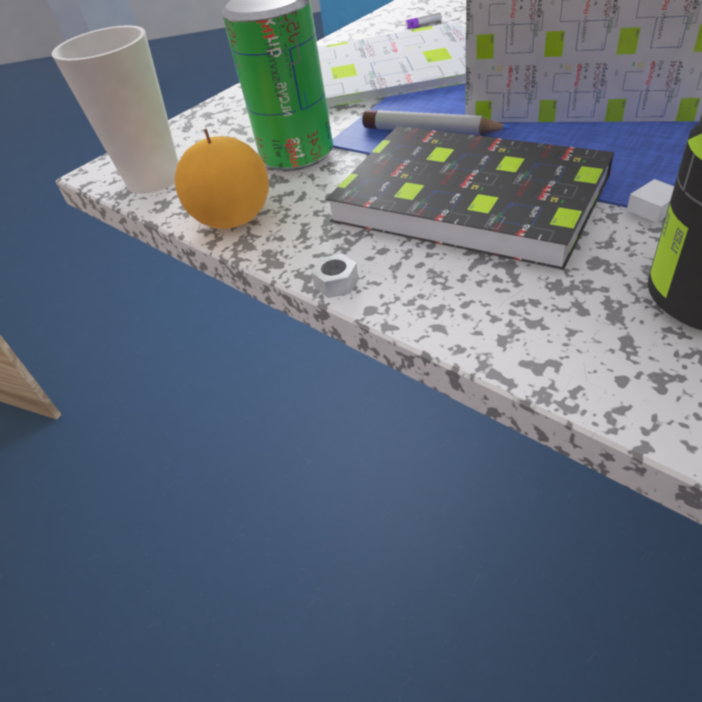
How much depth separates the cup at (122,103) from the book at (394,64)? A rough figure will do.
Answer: 161 millimeters.
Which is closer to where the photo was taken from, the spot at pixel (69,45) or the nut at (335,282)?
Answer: The nut at (335,282).
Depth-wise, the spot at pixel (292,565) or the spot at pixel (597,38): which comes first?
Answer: The spot at pixel (597,38).
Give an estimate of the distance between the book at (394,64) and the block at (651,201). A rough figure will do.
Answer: 340 millimeters.
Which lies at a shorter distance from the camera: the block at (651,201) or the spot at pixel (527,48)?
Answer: The block at (651,201).
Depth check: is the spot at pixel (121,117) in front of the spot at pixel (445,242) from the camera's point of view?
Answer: Nope.
